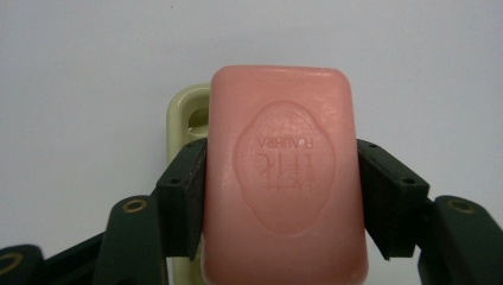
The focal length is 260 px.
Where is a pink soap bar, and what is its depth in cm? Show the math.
Location: (284, 228)
Edges: (207, 175), (358, 175)
Size in pixels = 358 - 207 = 151 px
Real size ≈ 4.8 cm
Distance from the camera = focal length × real size / size in pixels = 260 × 4.8 / 151 = 8.3 cm
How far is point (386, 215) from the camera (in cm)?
7.3
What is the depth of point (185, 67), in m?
0.199
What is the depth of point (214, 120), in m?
0.085
